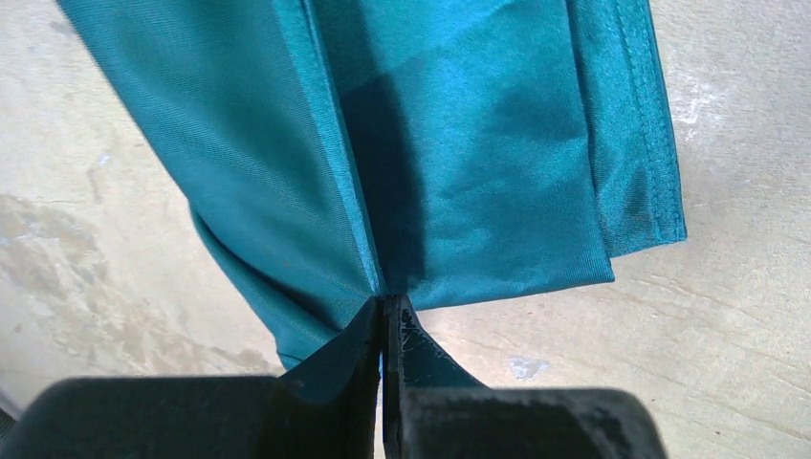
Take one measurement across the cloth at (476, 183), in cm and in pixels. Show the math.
Physical span ≈ 17.8 cm
Edge pixels: (178, 183), (678, 183)
Apparent span = 678 - 178 = 500 px
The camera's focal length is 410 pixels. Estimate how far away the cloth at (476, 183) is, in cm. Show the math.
Distance = focal length * physical span / apparent span = 410 * 17.8 / 500 = 14.6 cm
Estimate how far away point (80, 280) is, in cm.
23.4
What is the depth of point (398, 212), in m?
0.16
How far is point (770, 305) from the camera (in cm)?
14.9
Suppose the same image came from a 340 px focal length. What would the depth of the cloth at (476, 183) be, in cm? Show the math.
Distance = focal length * physical span / apparent span = 340 * 17.8 / 500 = 12.1 cm
